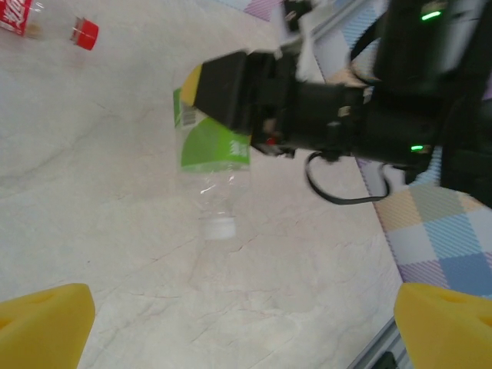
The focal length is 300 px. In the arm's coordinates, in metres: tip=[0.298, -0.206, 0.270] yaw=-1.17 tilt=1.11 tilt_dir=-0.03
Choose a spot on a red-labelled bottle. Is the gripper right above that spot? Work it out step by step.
Red-labelled bottle: pixel (29, 18)
Where the gripper would land: (59, 331)
Error right in the image ≈ -0.109 m
Error up in the image ≈ 0.272 m
Image right, in the arm's axes = (cos(yaw), sin(yaw)) = (cos(-1.17), sin(-1.17)) = (0.390, -0.921)
Image up, in the arm's axes = (-sin(yaw), cos(yaw)) = (0.921, 0.390)
Move = error right × image right + error up × image up = -0.109 × (0.390, -0.921) + 0.272 × (0.921, 0.390) = (0.208, 0.206) m
Goal = tip + move = (0.298, -0.206) + (0.208, 0.206) = (0.506, 0.000) m
Length of the move = √(0.208² + 0.206²) = 0.293 m
Lined up (within 0.02 m)? 0.293 ≥ 0.02, so no
